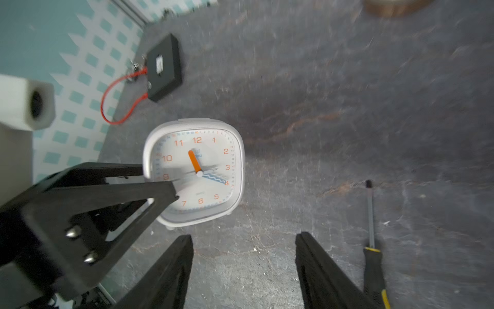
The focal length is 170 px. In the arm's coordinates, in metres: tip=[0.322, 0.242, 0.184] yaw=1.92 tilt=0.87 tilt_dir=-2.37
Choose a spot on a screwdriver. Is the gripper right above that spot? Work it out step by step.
Screwdriver: pixel (374, 286)
Spot straight below the gripper: (299, 224)
Error right in the image ≈ 0.076 m
Error up in the image ≈ -0.053 m
Image right, in the arm's axes = (cos(yaw), sin(yaw)) = (cos(1.92), sin(1.92)) = (-0.342, 0.940)
Image up, in the arm's axes = (-sin(yaw), cos(yaw)) = (-0.940, -0.342)
Move = error right × image right + error up × image up = 0.076 × (-0.342, 0.940) + (-0.053) × (-0.940, -0.342) = (0.024, 0.090) m
Goal = tip + move = (0.322, 0.242) + (0.024, 0.090) = (0.346, 0.332) m
Distance to move = √(0.024² + 0.090²) = 0.093 m
Lined up (within 0.02 m)? 0.093 ≥ 0.02, so no
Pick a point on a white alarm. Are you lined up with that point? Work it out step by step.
White alarm: pixel (194, 155)
Spot straight below the gripper: (299, 224)
Error right in the image ≈ -0.074 m
Error up in the image ≈ 0.068 m
Image right, in the arm's axes = (cos(yaw), sin(yaw)) = (cos(1.92), sin(1.92)) = (-0.342, 0.940)
Image up, in the arm's axes = (-sin(yaw), cos(yaw)) = (-0.940, -0.342)
Move = error right × image right + error up × image up = -0.074 × (-0.342, 0.940) + 0.068 × (-0.940, -0.342) = (-0.039, -0.093) m
Goal = tip + move = (0.322, 0.242) + (-0.039, -0.093) = (0.283, 0.149) m
Distance to move = √((-0.039)² + (-0.093)²) = 0.101 m
Lined up (within 0.02 m)? 0.101 ≥ 0.02, so no
